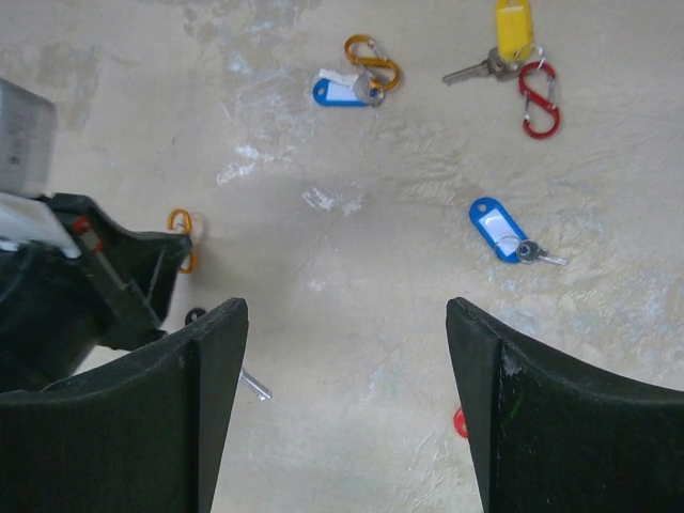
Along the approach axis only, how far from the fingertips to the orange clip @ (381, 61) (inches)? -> 8.6 inches
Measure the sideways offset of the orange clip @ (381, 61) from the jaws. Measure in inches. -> 1.0 inches right
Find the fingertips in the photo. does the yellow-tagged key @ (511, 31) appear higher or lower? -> Higher
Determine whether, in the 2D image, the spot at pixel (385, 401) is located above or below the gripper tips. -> Below
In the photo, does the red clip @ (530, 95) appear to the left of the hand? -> Nope
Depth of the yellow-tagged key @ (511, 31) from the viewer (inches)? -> 11.0 inches
